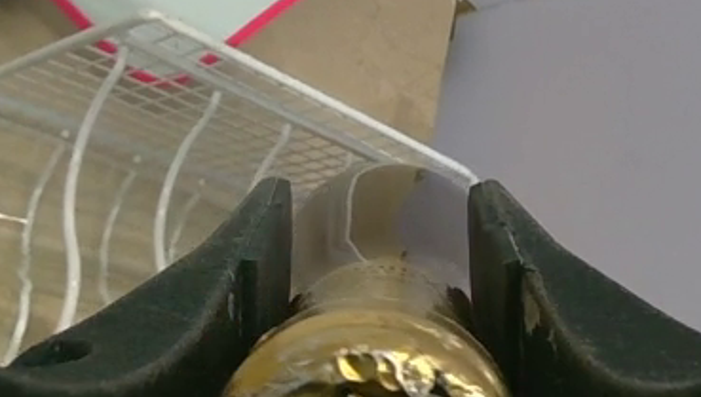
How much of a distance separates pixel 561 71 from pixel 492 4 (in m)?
0.113

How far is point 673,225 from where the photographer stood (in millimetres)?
539

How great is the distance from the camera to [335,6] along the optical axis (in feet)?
1.914

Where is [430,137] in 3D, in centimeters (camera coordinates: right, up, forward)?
(6.4, 4.9, 65.3)

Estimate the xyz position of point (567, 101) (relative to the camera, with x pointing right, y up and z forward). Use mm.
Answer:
(171, 77, 639)

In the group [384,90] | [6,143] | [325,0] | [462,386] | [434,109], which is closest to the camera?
[462,386]

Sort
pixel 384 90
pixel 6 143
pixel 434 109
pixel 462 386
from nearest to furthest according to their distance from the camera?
pixel 462 386 → pixel 6 143 → pixel 384 90 → pixel 434 109

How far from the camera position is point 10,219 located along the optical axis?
37.6cm

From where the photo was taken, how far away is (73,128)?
1.300 ft

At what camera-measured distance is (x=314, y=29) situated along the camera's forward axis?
22.17 inches

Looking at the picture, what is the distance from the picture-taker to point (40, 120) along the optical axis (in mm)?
386

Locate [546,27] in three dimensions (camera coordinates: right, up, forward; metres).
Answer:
(0.167, 0.146, 0.686)

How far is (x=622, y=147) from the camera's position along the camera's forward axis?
59.0 cm

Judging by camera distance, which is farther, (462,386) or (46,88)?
(46,88)

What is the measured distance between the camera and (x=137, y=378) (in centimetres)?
6.5

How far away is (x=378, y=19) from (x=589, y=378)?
0.577 metres

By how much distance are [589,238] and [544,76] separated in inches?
6.14

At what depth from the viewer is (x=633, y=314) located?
86 millimetres

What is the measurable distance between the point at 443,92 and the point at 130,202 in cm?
37.5

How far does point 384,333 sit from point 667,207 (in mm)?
511

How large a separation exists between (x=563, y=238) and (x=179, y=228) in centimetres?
28.1

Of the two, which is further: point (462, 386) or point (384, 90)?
point (384, 90)

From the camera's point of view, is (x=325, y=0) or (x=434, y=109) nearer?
(x=325, y=0)
